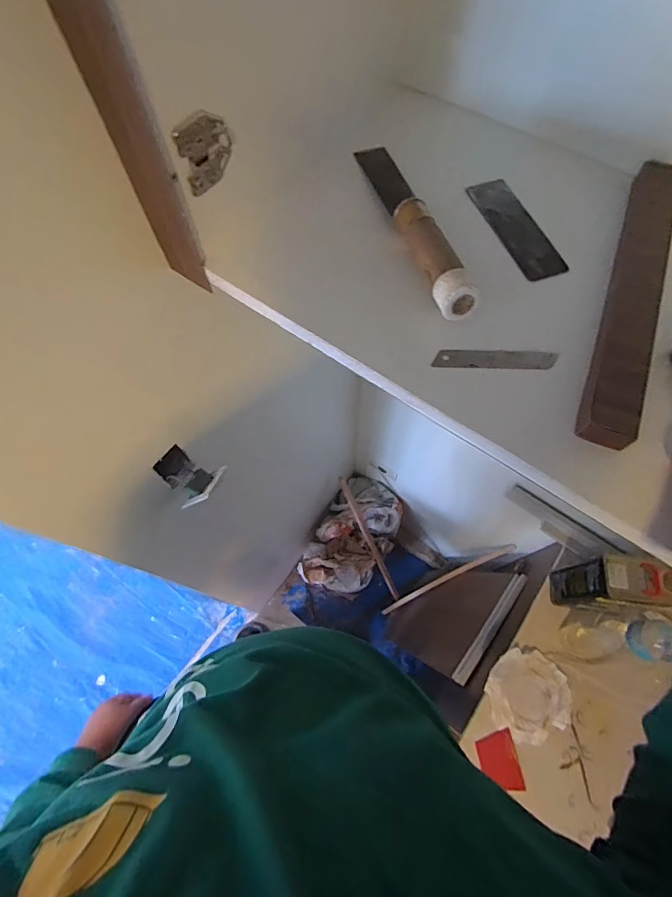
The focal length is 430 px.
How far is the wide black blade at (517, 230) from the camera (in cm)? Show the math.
Edge pixels: (483, 182), (550, 278)
True span ~ 11.2 cm
Span in the image = sqrt((550 - 483)**2 + (278 - 182)**2) = 117 px
Depth = focal length * true span / span in the image = 430 * 11.2 / 117 = 41.2 cm
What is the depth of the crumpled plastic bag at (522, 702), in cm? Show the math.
Edge pixels: (528, 648), (528, 744)
True span ~ 20.6 cm
Span in the image = 744 - 648 = 96 px
Depth = focal length * true span / span in the image = 430 * 20.6 / 96 = 92.3 cm
